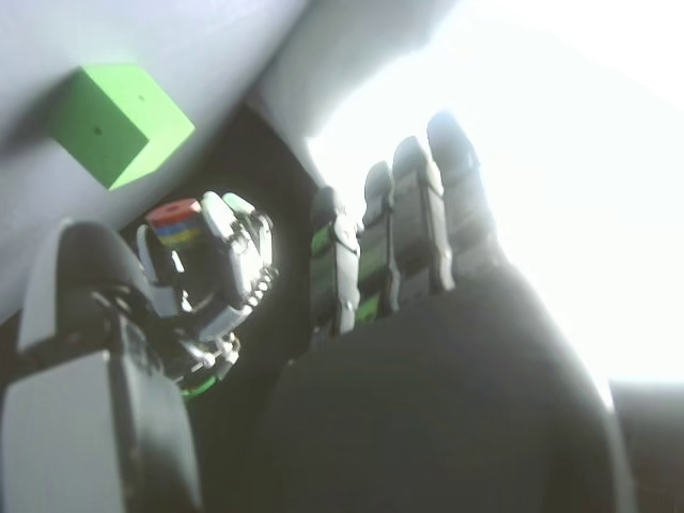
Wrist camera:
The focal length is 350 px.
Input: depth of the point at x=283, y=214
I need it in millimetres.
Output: Approx. 811 millimetres
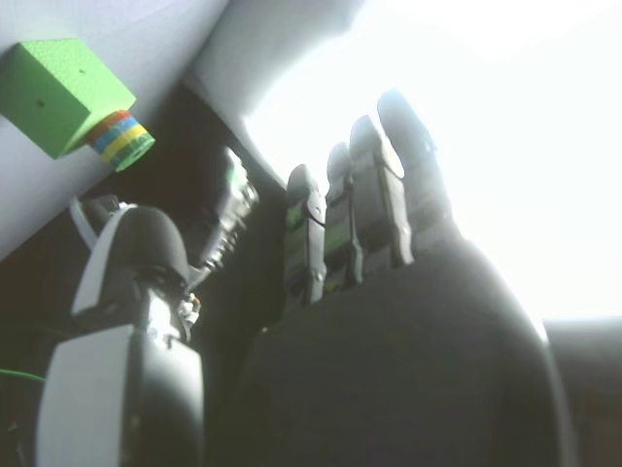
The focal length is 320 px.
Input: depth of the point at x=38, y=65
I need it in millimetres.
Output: Approx. 212 millimetres
